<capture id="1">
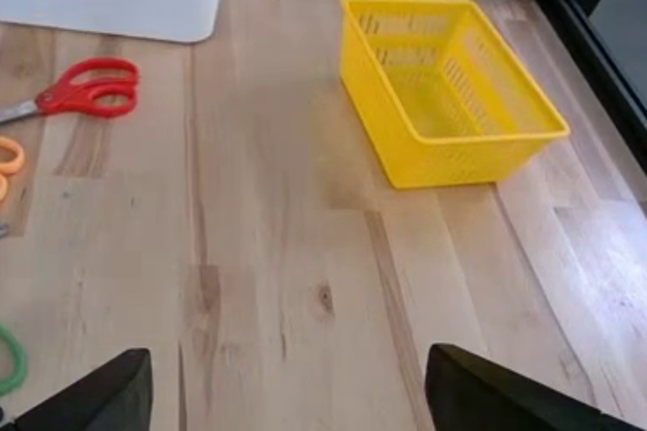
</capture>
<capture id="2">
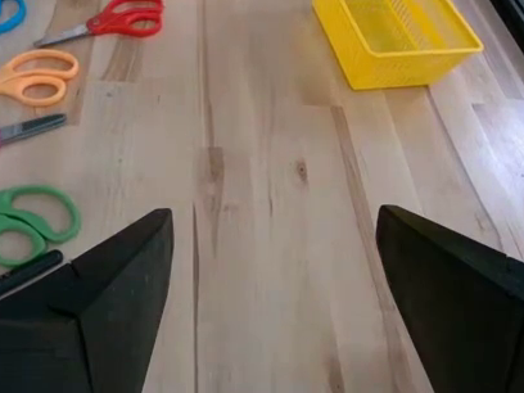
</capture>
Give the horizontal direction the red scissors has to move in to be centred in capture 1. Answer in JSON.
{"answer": "right"}

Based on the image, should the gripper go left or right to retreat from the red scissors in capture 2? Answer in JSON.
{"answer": "right"}

